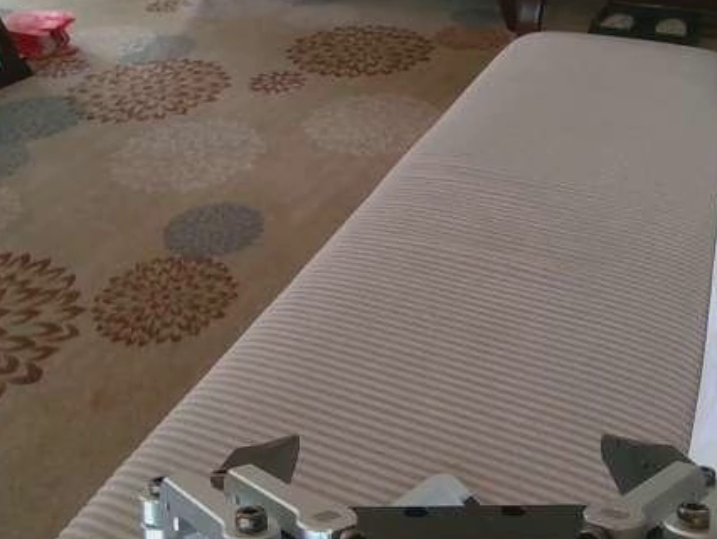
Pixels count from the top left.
Q: From the camera, how far is the spot at (662, 356)?
A: It's 0.63 metres away.
Q: is the spot at (345, 140) more distant from the lens than the spot at (635, 196)
(Y/N)
A: Y
Q: What's the range from the camera to the spot at (59, 69)?
A: 2.63 metres, roughly.
Q: Looking at this photo, is the spot at (598, 169) or the spot at (26, 221) farther from where the picture was taken?
A: The spot at (26, 221) is further away.
